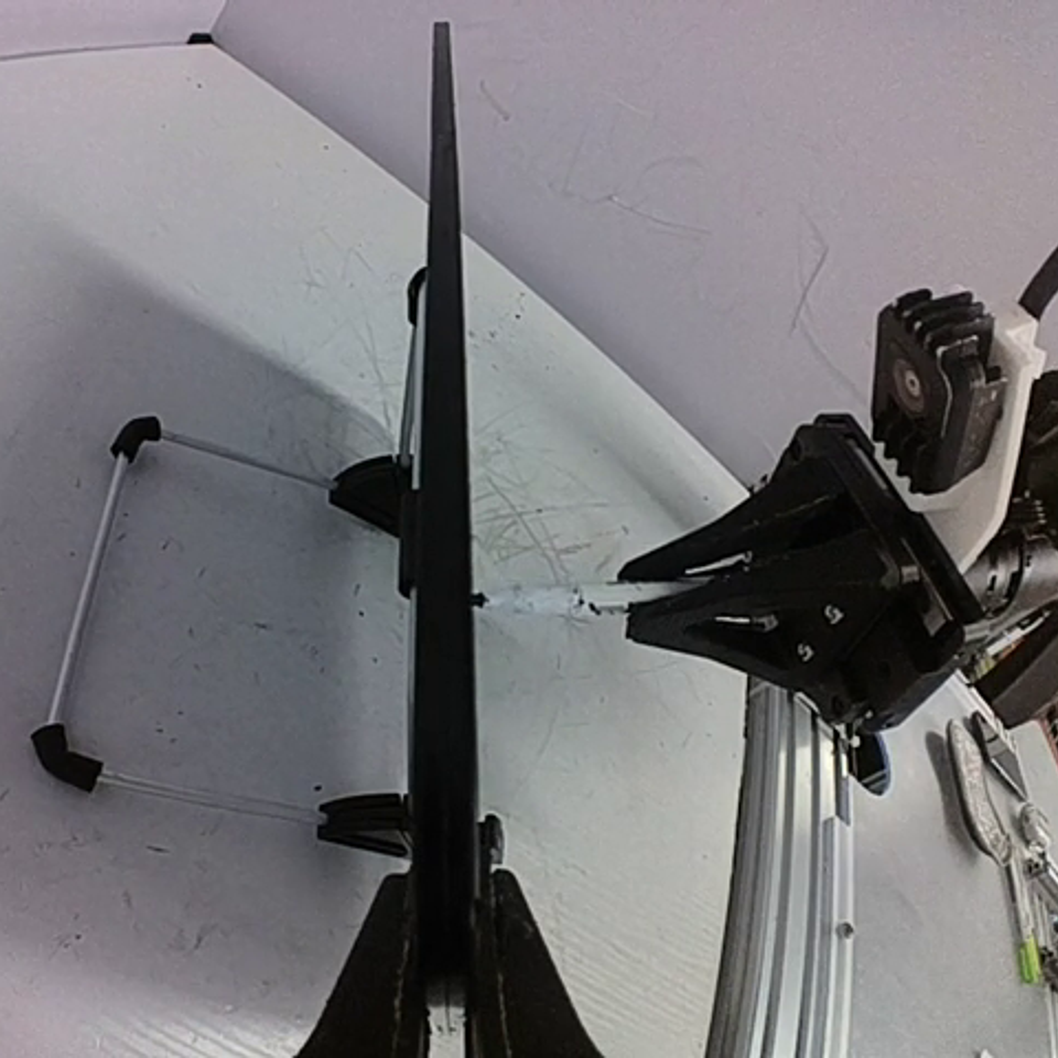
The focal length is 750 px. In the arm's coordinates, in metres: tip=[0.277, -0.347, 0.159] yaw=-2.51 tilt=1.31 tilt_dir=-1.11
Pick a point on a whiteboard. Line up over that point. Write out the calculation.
Whiteboard: pixel (441, 441)
Going straight down, the gripper lands at: (170, 1000)
Gap right in the picture ≈ -0.028 m (as if seen from straight overhead; perspective puts the point's pixel right of the landing spot)
Gap up in the picture ≈ 0.040 m
Picture right, in the arm's axes = (cos(yaw), sin(yaw)) = (cos(-2.51), sin(-2.51)) = (-0.807, -0.590)
Picture up, in the arm's axes = (-sin(yaw), cos(yaw)) = (0.590, -0.807)
Move = gap right × picture right + gap up × picture up = -0.028 × (-0.807, -0.590) + 0.040 × (0.590, -0.807) = (0.046, -0.016) m
Goal = tip + move = (0.277, -0.347) + (0.046, -0.016) = (0.323, -0.363) m
Length of the move = √(0.046² + (-0.016)²) = 0.049 m
Lined up before the move (within 0.02 m)? 0.049 ≥ 0.02, so no
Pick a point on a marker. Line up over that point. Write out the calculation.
Marker: pixel (545, 596)
Going straight down, the gripper lands at: (170, 1000)
Gap right in the picture ≈ 0.052 m
Gap up in the picture ≈ 0.105 m
Picture right, in the arm's axes = (cos(yaw), sin(yaw)) = (cos(-2.51), sin(-2.51)) = (-0.807, -0.590)
Picture up, in the arm's axes = (-sin(yaw), cos(yaw)) = (0.590, -0.807)
Move = gap right × picture right + gap up × picture up = 0.052 × (-0.807, -0.590) + 0.105 × (0.590, -0.807) = (0.020, -0.115) m
Goal = tip + move = (0.277, -0.347) + (0.020, -0.115) = (0.297, -0.462) m
Length of the move = √(0.020² + (-0.115)²) = 0.117 m
Lined up before the move (within 0.02 m)? 0.117 ≥ 0.02, so no
